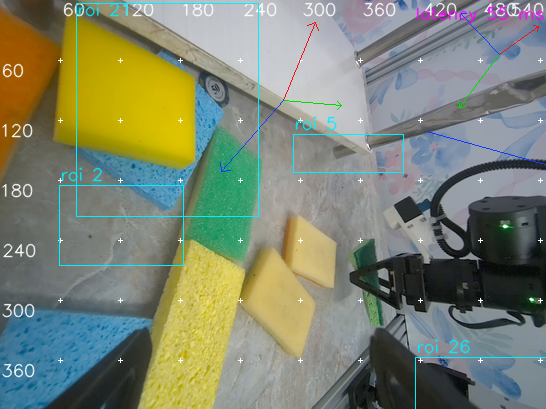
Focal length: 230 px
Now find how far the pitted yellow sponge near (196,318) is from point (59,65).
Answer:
about 0.192 metres
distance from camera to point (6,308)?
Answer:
about 0.119 metres
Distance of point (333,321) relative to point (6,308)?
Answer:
about 0.397 metres
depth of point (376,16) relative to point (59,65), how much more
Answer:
about 0.477 metres
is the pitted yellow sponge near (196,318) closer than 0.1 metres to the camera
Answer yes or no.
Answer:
no
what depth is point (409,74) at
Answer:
about 0.755 metres
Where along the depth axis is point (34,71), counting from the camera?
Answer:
about 0.129 metres
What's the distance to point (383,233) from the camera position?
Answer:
about 0.666 metres
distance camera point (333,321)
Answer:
about 0.394 metres
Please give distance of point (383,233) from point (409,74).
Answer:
about 0.483 metres
